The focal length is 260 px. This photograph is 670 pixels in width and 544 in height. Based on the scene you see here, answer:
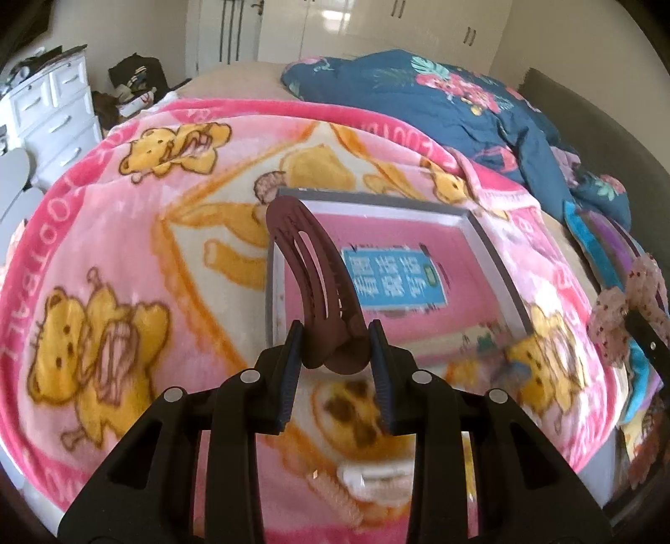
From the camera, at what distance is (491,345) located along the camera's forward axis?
0.873ft

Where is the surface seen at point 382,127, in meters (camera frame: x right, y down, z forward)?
(0.100, -0.289, 0.474)

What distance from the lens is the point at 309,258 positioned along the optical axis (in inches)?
5.28

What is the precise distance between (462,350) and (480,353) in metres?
0.026

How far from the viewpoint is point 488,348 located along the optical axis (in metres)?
0.261

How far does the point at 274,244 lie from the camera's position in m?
0.259

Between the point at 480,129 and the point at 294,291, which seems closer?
the point at 294,291

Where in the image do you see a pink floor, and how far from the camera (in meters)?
(460, 268), 0.334 meters

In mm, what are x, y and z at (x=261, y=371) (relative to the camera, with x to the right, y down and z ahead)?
(-25, 36, 81)

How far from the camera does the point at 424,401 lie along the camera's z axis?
2.60 inches

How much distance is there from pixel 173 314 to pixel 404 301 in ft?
0.808

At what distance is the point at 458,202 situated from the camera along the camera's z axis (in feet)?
1.415

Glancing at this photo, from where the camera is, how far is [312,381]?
21.1 centimetres

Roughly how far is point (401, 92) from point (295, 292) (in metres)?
0.512

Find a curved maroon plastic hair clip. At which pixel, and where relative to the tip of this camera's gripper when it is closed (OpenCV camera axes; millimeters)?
[314, 268], offset (-10, -34, 2)

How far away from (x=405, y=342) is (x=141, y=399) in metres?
0.259

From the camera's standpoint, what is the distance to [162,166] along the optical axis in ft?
1.083

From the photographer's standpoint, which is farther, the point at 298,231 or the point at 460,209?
the point at 460,209

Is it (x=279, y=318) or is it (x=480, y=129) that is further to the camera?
(x=480, y=129)
